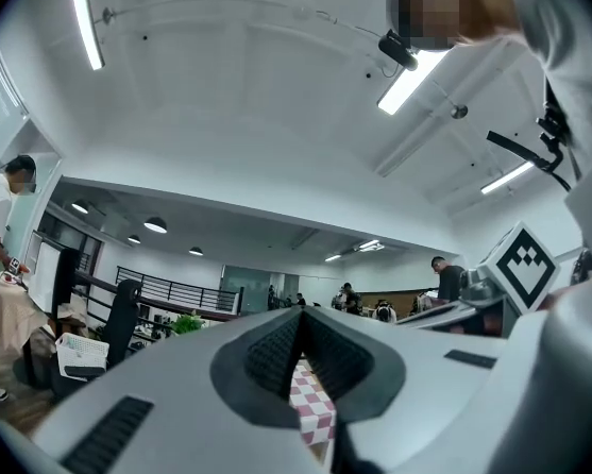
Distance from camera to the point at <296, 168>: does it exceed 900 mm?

Yes.

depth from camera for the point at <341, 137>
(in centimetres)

Roughly 236.5 cm.

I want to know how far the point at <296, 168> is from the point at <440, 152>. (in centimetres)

Roughly 260.7 cm.

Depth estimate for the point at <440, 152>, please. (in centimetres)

Roughly 201.4 cm.

